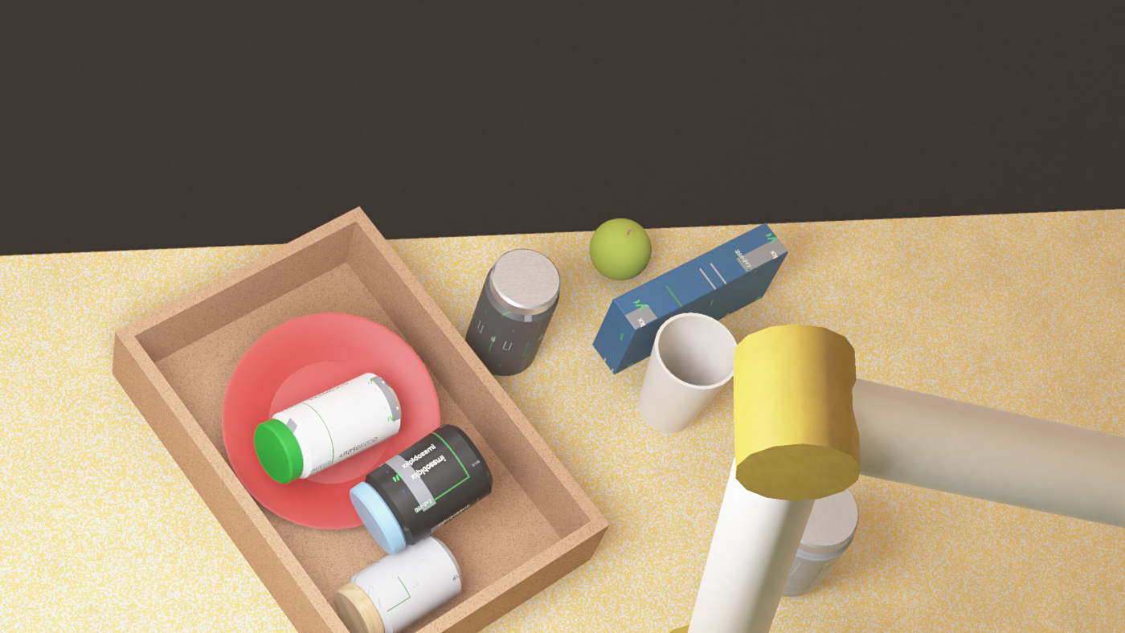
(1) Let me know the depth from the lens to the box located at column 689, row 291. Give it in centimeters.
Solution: The box located at column 689, row 291 sits about 199 centimeters away.
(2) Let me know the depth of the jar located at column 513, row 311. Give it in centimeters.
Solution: The jar located at column 513, row 311 sits about 191 centimeters away.
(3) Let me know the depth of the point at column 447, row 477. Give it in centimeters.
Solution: The point at column 447, row 477 sits about 181 centimeters away.
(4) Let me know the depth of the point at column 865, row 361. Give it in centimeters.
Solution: The point at column 865, row 361 sits about 210 centimeters away.
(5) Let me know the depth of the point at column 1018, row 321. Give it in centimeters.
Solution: The point at column 1018, row 321 sits about 217 centimeters away.
